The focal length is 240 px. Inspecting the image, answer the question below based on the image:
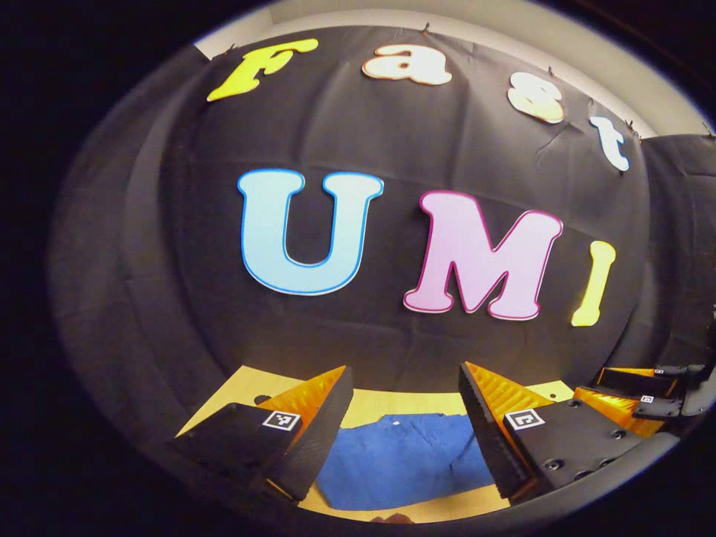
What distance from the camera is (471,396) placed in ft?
0.292

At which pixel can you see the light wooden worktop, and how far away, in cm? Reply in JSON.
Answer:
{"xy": [374, 406], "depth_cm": 56.0}

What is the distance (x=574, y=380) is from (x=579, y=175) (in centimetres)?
82.4

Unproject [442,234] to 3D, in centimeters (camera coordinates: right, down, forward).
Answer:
(17.8, -8.4, 48.0)

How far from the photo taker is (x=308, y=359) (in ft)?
2.029

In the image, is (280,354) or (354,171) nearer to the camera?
(354,171)

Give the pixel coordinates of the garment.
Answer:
[404,459]

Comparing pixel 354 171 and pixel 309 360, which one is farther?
pixel 309 360

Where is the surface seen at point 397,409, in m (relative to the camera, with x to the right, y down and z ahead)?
(0.091, 0.451, 0.555)

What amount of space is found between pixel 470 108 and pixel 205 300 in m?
0.936

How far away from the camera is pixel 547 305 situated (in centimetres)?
47.5

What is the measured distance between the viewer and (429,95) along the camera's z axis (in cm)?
41.3

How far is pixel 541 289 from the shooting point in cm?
47.2

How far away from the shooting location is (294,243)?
52.6cm

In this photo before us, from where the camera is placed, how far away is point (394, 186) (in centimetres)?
48.0

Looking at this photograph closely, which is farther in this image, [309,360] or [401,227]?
[309,360]

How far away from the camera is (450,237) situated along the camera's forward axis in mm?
480

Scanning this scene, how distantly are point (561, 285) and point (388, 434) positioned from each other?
2.118 feet

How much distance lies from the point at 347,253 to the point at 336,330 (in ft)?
0.717
